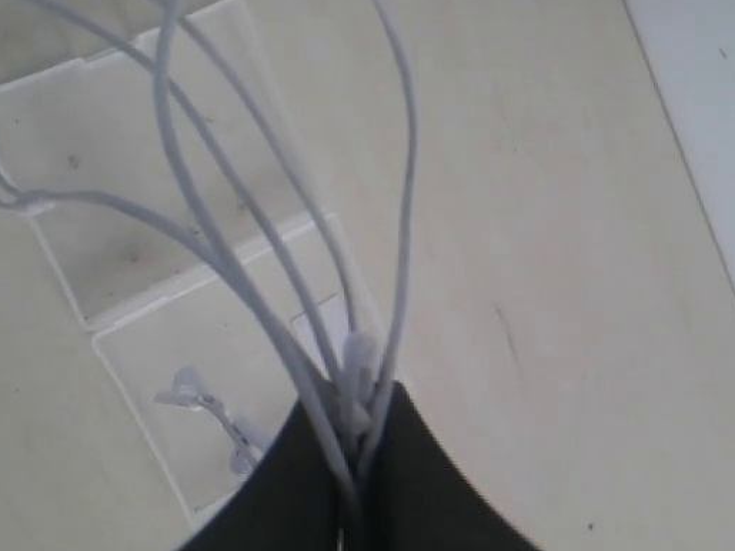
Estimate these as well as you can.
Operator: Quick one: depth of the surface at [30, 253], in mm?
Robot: Looks like 265 millimetres.
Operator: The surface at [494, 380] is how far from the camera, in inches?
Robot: About 13.8 inches.
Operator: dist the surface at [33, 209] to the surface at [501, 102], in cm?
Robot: It's about 21.5 centimetres.
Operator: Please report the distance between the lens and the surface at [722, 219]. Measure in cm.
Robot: That's 38.9 centimetres.
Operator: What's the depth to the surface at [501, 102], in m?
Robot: It's about 0.341 metres away.
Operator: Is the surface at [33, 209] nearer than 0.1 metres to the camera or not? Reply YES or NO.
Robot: NO
